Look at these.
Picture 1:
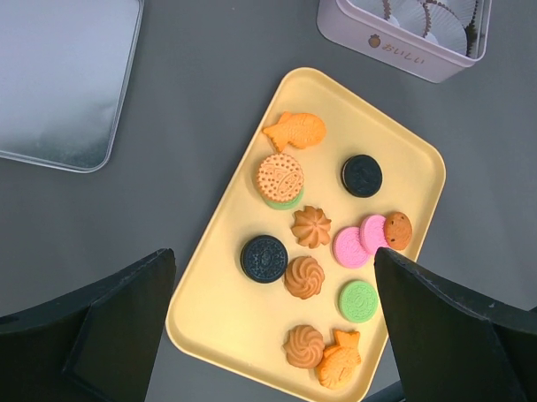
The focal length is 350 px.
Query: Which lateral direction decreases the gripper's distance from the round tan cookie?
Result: Right.
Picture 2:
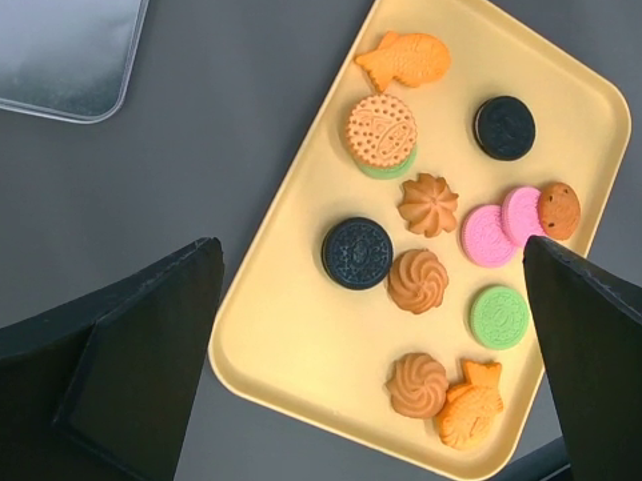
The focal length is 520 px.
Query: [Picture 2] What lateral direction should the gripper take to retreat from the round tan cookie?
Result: Left.
